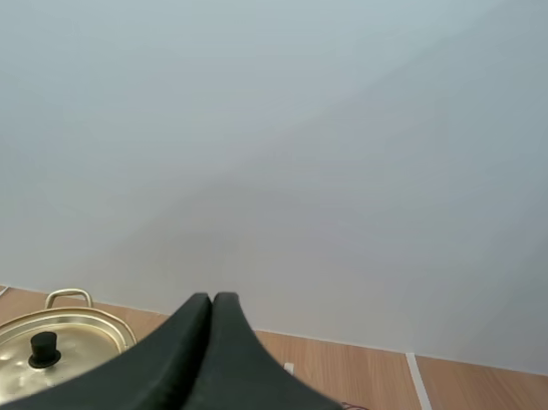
(1) Tell me if the spot at (x=417, y=81) is beyond 1 m from the camera. True or false?
Solution: false
(2) I want to know how far the spot at (x=226, y=352) is from the camera.
Solution: approx. 0.077 m
(3) How much depth separates the spot at (x=265, y=36) from the spot at (x=69, y=207)?
Solution: approx. 0.101 m
(4) In terms of distance to the camera, which is greater: the spot at (x=502, y=3) or the spot at (x=387, y=234)?
Solution: the spot at (x=387, y=234)
(5) Has the spot at (x=281, y=151) got more than 0.7 m of space between it and the camera? True or false?
Solution: false
